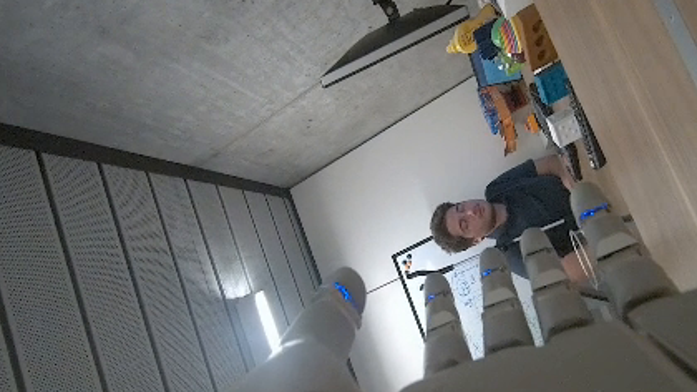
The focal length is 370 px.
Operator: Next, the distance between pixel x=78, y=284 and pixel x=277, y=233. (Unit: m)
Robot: Roughly 1.162 m.
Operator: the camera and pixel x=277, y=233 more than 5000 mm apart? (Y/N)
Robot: N.
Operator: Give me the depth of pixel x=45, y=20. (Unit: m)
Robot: Roughly 1.227 m.
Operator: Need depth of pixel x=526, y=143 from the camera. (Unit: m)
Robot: Roughly 2.004 m.
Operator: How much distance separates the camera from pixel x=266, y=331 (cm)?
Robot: Roughly 178.2 cm.
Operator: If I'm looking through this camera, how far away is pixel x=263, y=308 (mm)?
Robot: Roughly 1843 mm.
